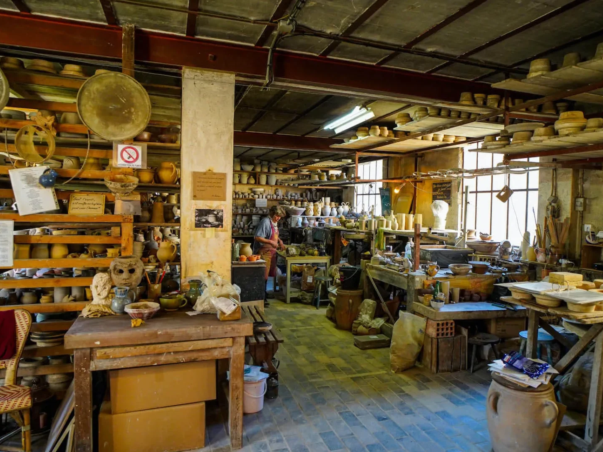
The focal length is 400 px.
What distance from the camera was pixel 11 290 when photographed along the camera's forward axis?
3909mm

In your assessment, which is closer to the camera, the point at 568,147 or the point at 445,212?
the point at 568,147

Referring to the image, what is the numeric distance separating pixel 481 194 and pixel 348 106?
3.44 meters

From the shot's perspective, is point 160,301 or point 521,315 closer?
point 160,301

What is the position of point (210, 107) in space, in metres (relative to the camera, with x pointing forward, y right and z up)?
(3.98, -0.88, 1.15)

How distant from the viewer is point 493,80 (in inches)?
188

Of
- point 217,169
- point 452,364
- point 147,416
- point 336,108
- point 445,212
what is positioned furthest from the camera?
point 445,212

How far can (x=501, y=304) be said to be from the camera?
16.6ft

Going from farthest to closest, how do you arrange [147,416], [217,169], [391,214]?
[391,214] → [217,169] → [147,416]

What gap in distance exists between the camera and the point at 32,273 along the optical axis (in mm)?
4060

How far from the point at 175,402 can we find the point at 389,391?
2226 mm

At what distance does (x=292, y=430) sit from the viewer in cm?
350

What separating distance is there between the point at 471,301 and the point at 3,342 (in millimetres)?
5023

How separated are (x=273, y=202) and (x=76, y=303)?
10177 mm

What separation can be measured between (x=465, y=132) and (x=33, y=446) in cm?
619

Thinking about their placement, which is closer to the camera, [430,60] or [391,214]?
[430,60]

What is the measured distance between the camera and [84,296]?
12.5 ft

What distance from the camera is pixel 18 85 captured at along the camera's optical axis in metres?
3.88

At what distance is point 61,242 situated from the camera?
3.75m

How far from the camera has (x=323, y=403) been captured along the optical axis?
399 centimetres

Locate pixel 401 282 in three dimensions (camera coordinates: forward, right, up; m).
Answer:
(5.53, 1.40, -0.78)

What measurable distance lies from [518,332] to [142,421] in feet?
14.3

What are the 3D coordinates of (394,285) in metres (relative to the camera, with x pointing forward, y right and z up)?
(5.98, 1.40, -0.89)
